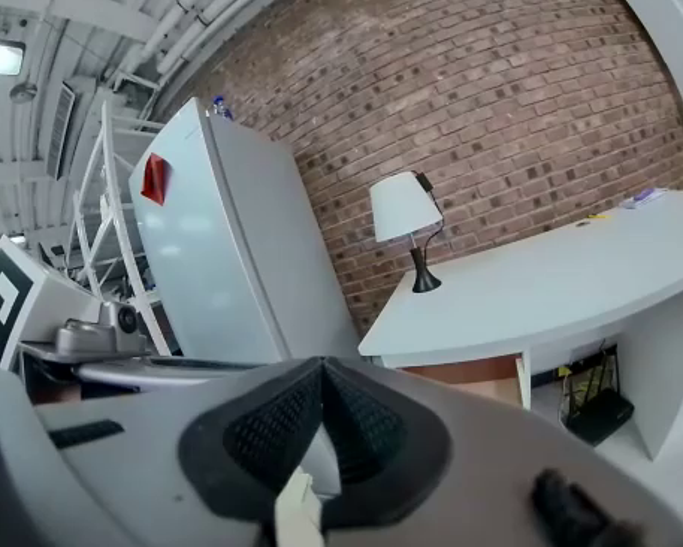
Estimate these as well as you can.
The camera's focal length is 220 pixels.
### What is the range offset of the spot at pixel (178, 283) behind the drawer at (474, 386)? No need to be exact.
134 mm

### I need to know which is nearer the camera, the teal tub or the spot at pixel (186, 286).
teal tub not visible

